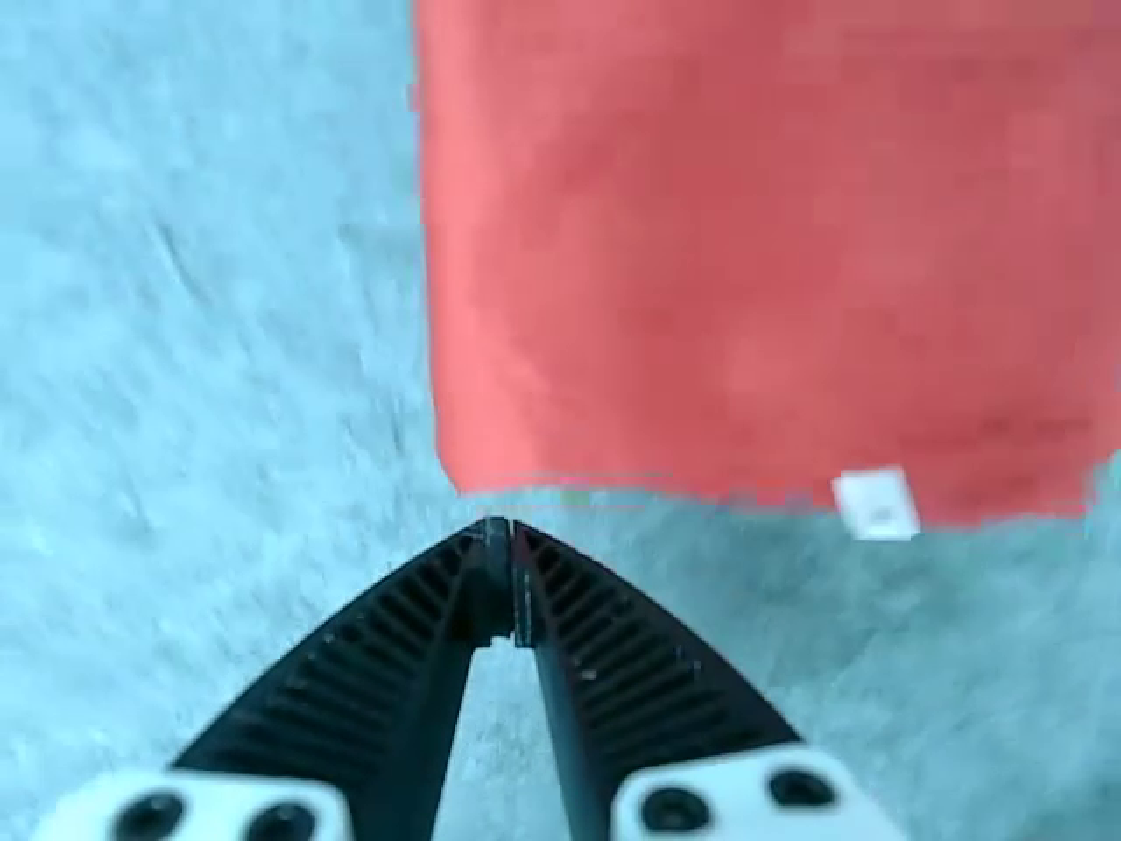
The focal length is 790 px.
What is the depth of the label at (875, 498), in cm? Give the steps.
Real size ≈ 1.8 cm
Endpoints: (874, 470), (878, 540)
Size in pixels = sqrt((878 - 874)^2 + (540 - 470)^2) = 70 px
Distance from the camera = focal length * real size / size in pixels = 790 * 1.8 / 70 = 20.3 cm
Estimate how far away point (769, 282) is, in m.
0.19
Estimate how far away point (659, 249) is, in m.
0.19
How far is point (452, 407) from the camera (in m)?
0.20
